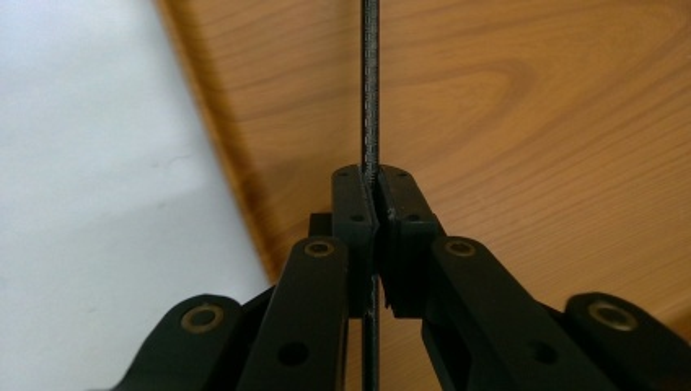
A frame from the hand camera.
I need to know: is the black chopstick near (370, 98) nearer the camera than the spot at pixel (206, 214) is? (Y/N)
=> Y.
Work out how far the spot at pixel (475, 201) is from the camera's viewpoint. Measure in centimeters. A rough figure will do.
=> About 13 cm.
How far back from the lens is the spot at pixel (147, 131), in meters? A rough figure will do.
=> About 0.12 m.
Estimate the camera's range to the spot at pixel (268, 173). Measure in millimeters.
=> About 120 mm.
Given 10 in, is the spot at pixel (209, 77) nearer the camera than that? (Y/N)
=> Y.
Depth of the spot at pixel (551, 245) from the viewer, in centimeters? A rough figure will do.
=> About 14 cm.
